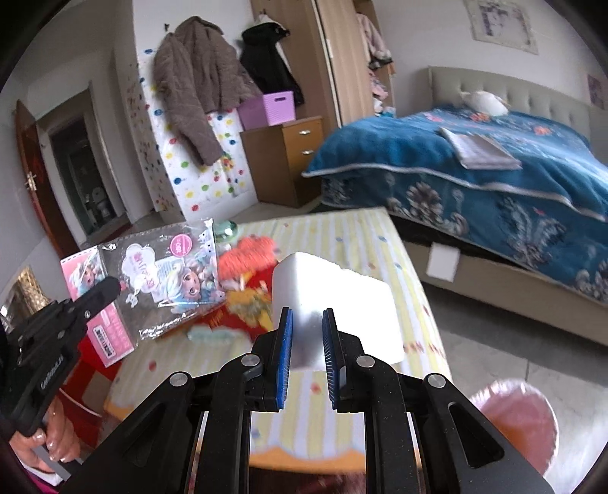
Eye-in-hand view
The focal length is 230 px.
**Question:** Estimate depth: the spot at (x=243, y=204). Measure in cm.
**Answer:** around 171.5 centimeters

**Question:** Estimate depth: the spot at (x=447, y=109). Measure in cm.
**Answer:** around 145.2 centimeters

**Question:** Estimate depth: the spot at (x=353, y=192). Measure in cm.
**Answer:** around 64.6 centimeters

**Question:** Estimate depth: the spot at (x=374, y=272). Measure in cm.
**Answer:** around 34.9 centimeters

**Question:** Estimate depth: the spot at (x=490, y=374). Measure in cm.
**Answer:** around 48.4 centimeters

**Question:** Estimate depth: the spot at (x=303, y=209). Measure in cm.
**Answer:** around 155.9 centimeters

